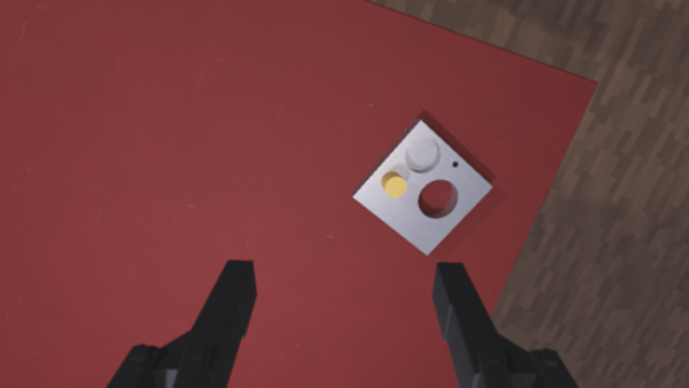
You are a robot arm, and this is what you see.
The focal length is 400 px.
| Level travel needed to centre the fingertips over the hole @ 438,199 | 0.164 m |
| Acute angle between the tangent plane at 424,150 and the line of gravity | 90 degrees |
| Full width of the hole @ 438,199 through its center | 0.048 m |
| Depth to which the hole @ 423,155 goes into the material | 0.014 m |
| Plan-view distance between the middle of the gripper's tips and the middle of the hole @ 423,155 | 0.126 m |
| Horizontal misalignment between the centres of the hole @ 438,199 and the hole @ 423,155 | 0.056 m |
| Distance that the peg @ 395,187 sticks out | 0.022 m |
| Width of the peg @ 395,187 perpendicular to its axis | 0.023 m |
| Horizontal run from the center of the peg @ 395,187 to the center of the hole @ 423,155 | 0.045 m |
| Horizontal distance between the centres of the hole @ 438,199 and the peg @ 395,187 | 0.062 m |
